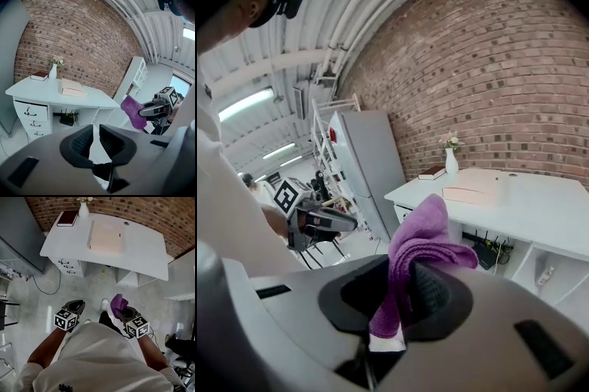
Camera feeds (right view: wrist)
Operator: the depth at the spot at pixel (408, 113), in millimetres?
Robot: 1048 mm or so.
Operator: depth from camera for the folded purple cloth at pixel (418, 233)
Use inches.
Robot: Roughly 4.3 in from the viewpoint.
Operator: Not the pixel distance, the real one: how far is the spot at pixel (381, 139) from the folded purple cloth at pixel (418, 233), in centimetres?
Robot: Roughly 127.0 cm.
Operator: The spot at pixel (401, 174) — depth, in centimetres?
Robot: It's about 140.7 cm away.
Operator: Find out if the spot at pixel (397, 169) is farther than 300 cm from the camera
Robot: Nope.
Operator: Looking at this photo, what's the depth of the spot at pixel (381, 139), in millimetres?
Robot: Approximately 1183 mm.
